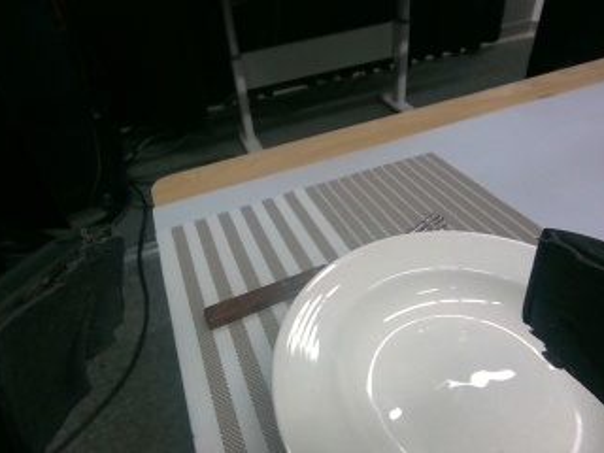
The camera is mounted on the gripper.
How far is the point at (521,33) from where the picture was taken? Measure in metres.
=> 2.523
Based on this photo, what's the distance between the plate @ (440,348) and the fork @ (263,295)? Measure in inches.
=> 5.0
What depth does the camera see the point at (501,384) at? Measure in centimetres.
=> 23.4
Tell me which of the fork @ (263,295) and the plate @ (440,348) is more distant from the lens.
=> fork
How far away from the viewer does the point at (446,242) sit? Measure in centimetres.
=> 29.0
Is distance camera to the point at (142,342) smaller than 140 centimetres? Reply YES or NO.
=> YES.
